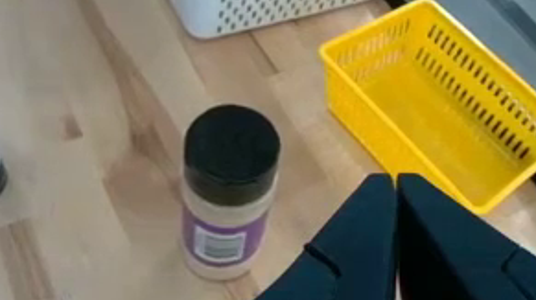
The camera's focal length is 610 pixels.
Quick one: depth of the yellow bin? Report lengths in m. A rough figure will do.
0.46
Would the dark-lidded jar at (233, 140) make it through a 0.1 m-wide passage?
yes
If I'm looking through this camera, how far away is the dark-lidded jar at (233, 140)? Report lengths in m. A rough figure will do.
0.28
Sanity check: how long is the yellow bin really? Report lengths in m. A rough figure will do.
0.16
Checking: how far is the purple label at (220, 245) from the dark-lidded jar at (233, 140)? Report lengths in m. A rough figure will do.
0.07
